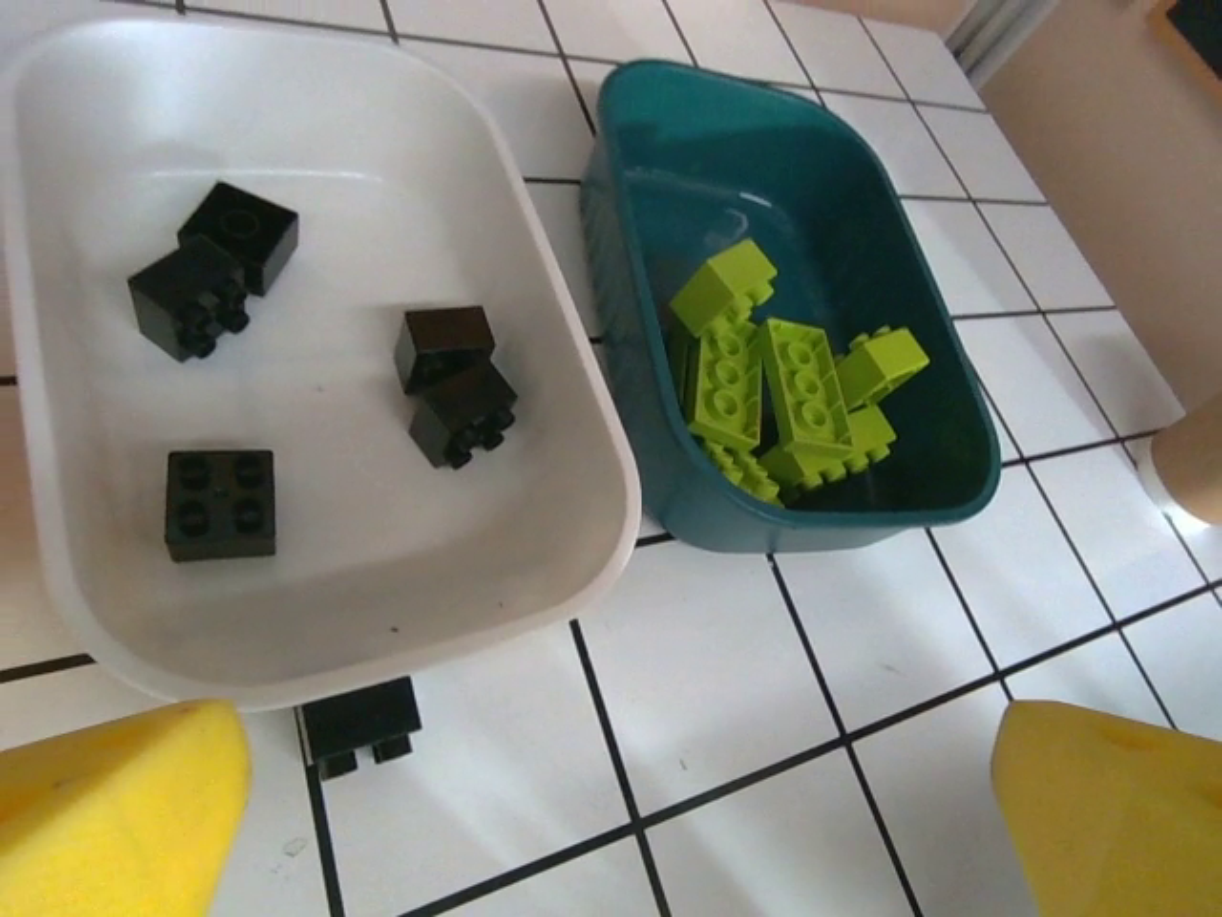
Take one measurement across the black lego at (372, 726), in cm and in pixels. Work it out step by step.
True size ≈ 3.2 cm
Edges: (304, 745), (419, 714)
Size in pixels = √((419 − 304)² + (745 − 714)²) = 119 px
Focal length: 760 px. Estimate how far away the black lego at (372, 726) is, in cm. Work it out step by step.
Distance from the camera = focal length × true size ÷ size in pixels = 760 × 3.2 ÷ 119 = 20.4 cm
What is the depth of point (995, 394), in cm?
45.4
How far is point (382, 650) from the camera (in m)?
0.256
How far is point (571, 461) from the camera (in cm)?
27.7
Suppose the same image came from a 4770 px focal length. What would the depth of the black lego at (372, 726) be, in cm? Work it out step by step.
Distance from the camera = focal length × true size ÷ size in pixels = 4770 × 3.2 ÷ 119 = 128.3 cm
